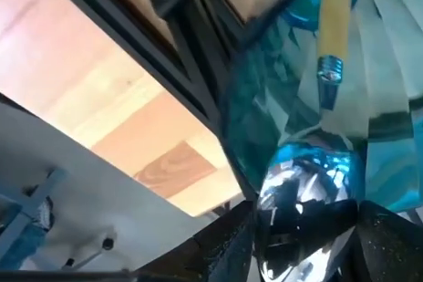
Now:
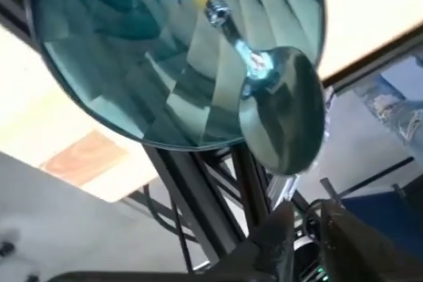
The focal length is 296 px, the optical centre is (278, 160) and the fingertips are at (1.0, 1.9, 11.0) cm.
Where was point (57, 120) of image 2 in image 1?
[151, 131]
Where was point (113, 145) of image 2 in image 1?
[199, 158]
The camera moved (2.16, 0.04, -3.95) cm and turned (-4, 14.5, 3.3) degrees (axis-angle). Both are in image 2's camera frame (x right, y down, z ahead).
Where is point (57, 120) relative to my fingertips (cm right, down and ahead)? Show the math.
Match in image 1: (151, 131)
Lens distortion: small, but the shift is too small to rely on once the turn is undone
Depth by eye ≈ 26.4 cm
Right of the camera ≈ -19.9 cm
Down from the camera ≈ -3.5 cm
Offset = (right, down, depth) - fingertips = (-19.9, -3.5, 26.4) - (1.0, 1.9, 11.0) = (-20.9, -5.4, 15.4) cm
Would closing now pinch that exact spot? no
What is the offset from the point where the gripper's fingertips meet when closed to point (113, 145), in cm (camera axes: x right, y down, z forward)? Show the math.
Match in image 1: (199, 158)
Lens distortion: small
Without the rotation = (199, 158) rotated by (4, -14.5, -3.3) degrees = (110, 143)
Parallax in x = 110 - 113 = -3 px, too small to triangulate
Depth by eye ≈ 30.1 cm
Right of the camera = (x - centre x) × depth / focal length = (113 - 278) × 30.1 / 296 = -16.8 cm
Down from the camera = (y - centre y) × depth / focal length = (145 - 160) × 30.1 / 296 = -1.5 cm
Offset = (right, down, depth) - fingertips = (-16.8, -1.5, 30.1) - (1.0, 1.9, 11.0) = (-17.8, -3.4, 19.1) cm
Would closing now pinch that exact spot? no
